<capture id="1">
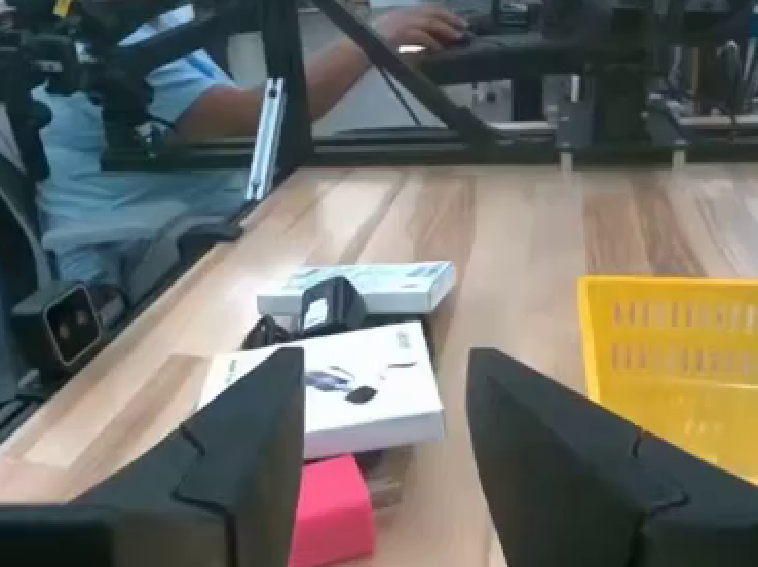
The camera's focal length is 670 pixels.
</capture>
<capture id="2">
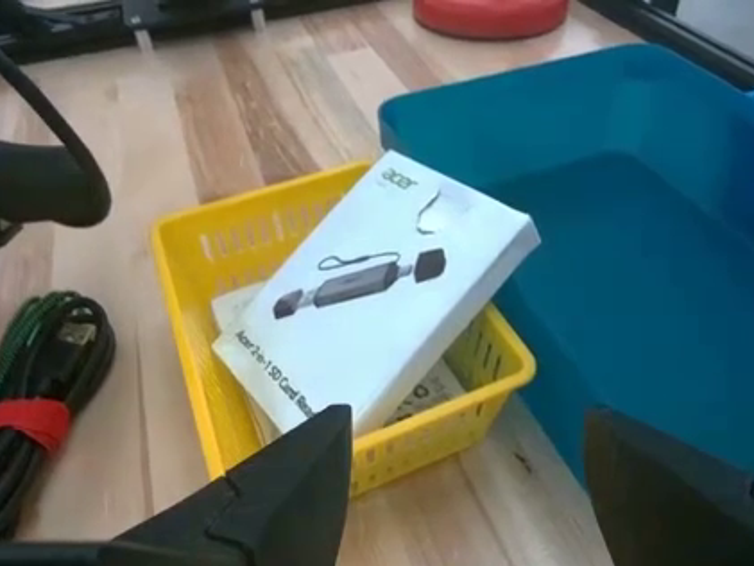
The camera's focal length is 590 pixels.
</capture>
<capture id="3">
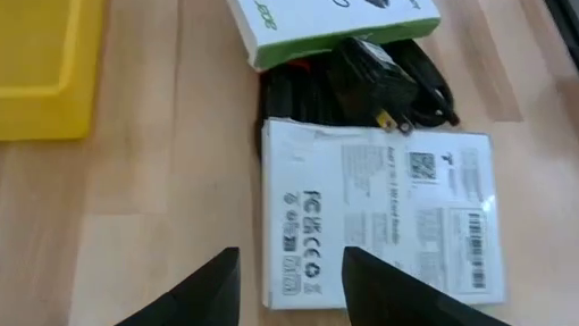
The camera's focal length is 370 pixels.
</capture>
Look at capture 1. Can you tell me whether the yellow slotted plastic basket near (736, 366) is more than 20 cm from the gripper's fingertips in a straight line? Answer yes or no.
Yes

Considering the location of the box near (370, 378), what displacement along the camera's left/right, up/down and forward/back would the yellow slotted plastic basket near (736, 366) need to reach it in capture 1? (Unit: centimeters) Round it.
20 left, then 0 down, then 3 back

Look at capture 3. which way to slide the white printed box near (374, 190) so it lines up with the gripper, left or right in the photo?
left

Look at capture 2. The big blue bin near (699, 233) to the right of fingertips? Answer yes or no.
Yes

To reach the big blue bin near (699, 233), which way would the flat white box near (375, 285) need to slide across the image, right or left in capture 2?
right

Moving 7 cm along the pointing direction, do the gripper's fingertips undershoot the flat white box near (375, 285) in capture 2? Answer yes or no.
Yes

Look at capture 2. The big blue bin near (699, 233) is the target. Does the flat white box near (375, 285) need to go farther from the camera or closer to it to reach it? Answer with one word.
farther

